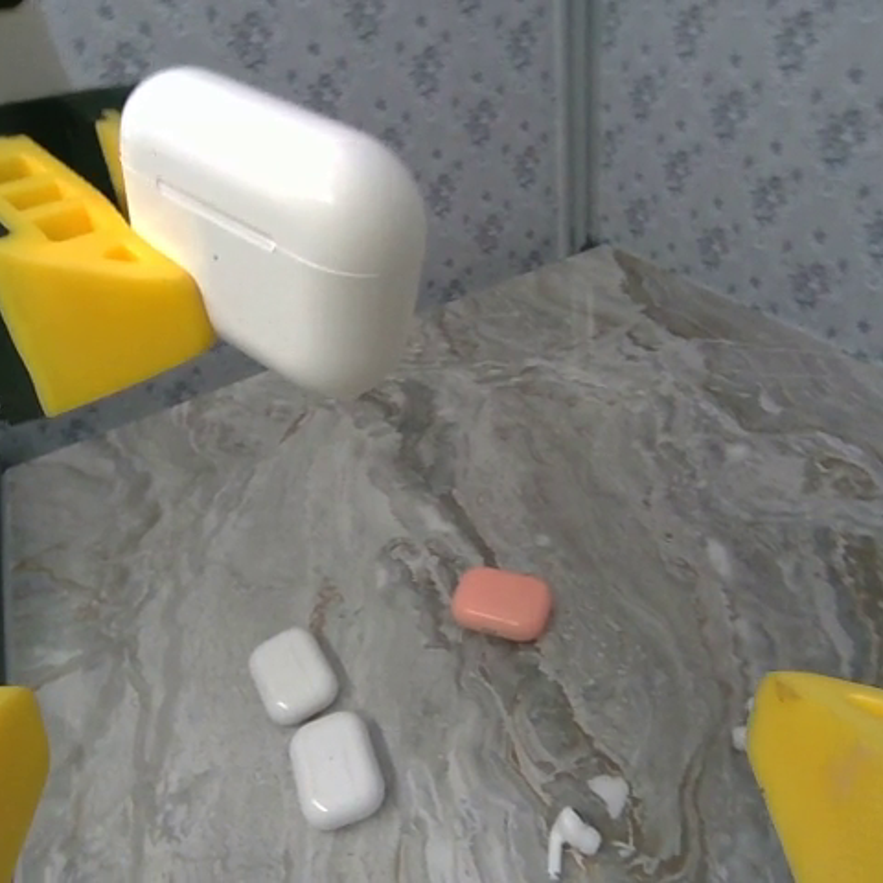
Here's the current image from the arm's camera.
### Someone wants to drag the white earbud @ <573, 832> to the white case @ <282, 206>. Do they drag it right or left in the picture?
(1) left (2) right
1

### Within the camera frame, is the white case @ <282, 206> situated up or down from the white earbud @ <573, 832>?
(1) down (2) up
2

### With the camera as the reference point, is the white case @ <282, 206> farther or closer than the white earbud @ <573, 832>?
(1) closer (2) farther
1

